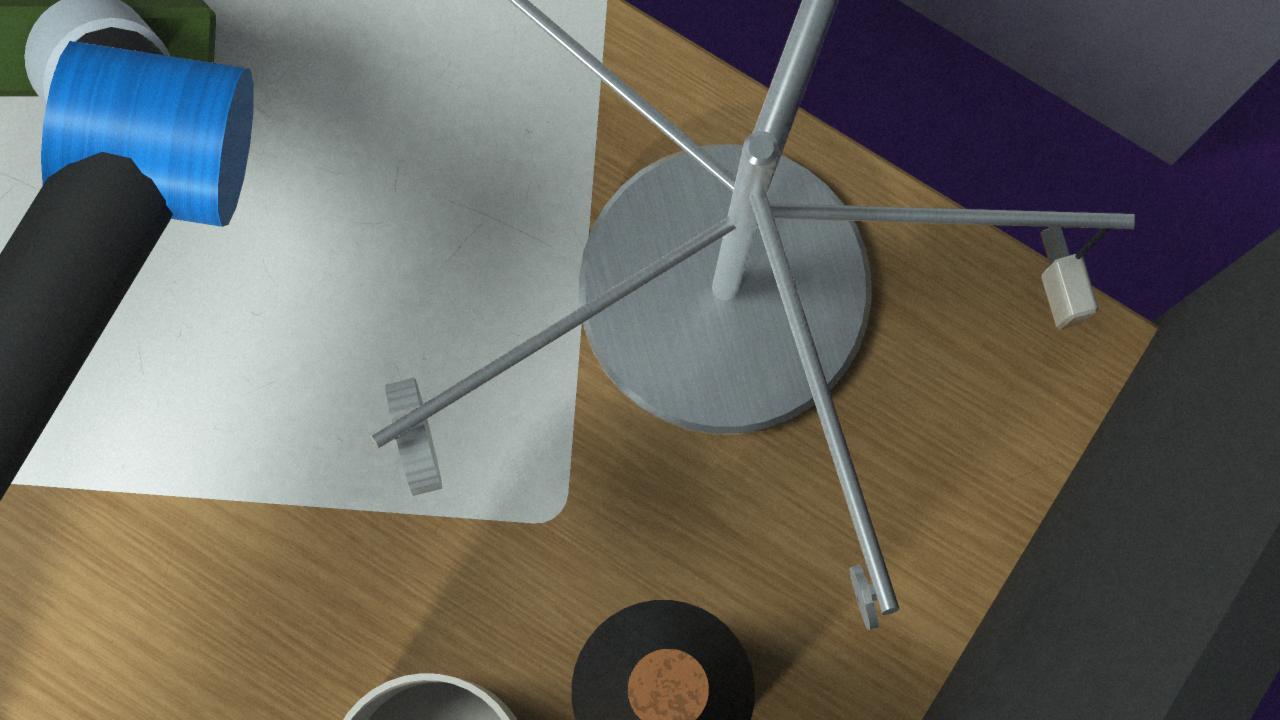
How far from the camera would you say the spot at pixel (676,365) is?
around 132 cm

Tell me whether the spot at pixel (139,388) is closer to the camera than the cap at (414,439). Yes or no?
no

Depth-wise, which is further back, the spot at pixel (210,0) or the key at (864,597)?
the spot at pixel (210,0)

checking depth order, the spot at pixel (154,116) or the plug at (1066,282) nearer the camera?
the spot at pixel (154,116)

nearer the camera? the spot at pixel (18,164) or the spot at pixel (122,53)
the spot at pixel (122,53)

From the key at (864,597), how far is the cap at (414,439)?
around 20 cm

